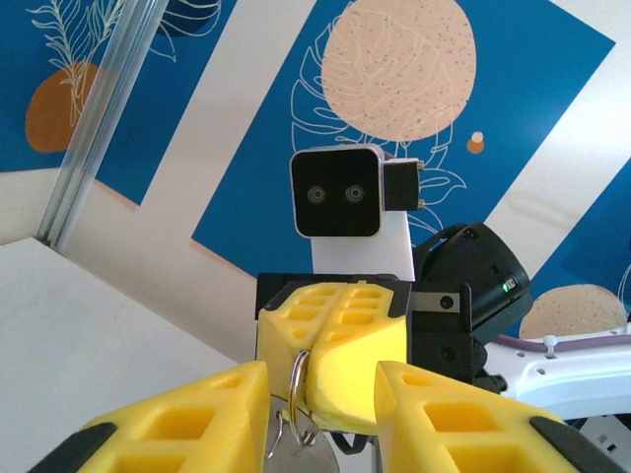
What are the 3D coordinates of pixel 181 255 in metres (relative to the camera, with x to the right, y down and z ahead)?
(-0.250, 0.037, 0.722)

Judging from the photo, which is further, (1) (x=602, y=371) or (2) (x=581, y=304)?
(2) (x=581, y=304)

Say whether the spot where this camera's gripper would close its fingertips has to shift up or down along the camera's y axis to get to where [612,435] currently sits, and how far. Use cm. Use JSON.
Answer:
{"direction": "down", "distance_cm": 15.1}

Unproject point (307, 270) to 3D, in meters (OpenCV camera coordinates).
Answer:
(-0.016, 0.062, 0.696)

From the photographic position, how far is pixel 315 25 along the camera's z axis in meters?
0.605

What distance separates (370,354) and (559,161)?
63.2 cm

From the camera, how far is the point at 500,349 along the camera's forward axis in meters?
0.309

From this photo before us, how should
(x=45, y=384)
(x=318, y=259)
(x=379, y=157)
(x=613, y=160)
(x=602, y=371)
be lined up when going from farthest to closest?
1. (x=613, y=160)
2. (x=45, y=384)
3. (x=602, y=371)
4. (x=318, y=259)
5. (x=379, y=157)

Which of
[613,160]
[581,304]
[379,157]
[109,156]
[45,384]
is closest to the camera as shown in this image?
[379,157]

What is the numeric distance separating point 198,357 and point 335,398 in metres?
0.598

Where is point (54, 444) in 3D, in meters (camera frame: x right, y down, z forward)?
(-0.280, 0.224, 0.411)

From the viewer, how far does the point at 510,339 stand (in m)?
0.314

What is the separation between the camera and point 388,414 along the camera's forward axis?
0.249ft

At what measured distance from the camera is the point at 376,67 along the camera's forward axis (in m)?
0.608

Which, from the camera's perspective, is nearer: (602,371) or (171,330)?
(602,371)

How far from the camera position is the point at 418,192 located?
177mm

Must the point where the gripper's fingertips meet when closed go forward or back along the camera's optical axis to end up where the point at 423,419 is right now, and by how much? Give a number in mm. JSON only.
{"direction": "back", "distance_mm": 29}

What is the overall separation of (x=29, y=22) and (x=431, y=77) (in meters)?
0.550

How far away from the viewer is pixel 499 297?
237mm

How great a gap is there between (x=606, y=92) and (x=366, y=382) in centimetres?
67.7

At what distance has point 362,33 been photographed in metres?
0.599

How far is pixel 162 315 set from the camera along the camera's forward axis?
2.479 feet

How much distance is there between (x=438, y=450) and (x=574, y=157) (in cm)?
68.3

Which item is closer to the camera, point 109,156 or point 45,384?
point 45,384

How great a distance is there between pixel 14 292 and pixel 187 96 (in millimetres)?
399

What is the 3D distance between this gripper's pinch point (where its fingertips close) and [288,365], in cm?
1.9

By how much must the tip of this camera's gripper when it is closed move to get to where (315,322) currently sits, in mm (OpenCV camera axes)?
(-2, -7, 32)
